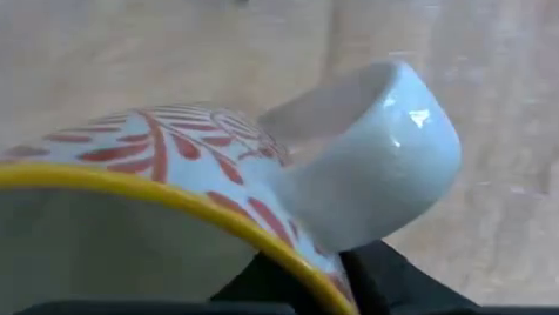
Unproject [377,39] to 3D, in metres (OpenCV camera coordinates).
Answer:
(0.044, -0.053, 0.172)

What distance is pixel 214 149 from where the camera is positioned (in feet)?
0.272

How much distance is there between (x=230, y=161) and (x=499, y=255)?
0.517 feet

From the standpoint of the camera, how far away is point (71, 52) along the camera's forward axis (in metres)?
0.170

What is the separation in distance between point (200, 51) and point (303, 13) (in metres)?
0.049

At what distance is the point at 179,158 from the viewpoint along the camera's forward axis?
7.1 cm

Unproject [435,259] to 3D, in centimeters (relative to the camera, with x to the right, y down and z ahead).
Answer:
(7.3, 4.8, 17.7)

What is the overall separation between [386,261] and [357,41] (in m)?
0.122

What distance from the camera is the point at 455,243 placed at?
17.7 cm

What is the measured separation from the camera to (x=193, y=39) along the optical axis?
170mm

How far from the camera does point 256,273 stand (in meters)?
0.071

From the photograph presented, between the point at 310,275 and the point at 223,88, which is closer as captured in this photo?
the point at 310,275

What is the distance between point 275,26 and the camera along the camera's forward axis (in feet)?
0.561

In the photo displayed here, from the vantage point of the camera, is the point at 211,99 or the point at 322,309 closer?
the point at 322,309

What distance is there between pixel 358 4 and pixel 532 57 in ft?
0.274

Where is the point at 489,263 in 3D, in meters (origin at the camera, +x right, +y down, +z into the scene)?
(0.100, 0.051, 0.178)

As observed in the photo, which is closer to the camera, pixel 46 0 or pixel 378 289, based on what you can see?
pixel 378 289

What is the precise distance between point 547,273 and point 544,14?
12.1 centimetres

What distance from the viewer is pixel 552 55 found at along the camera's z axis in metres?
0.174

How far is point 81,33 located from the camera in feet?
0.556
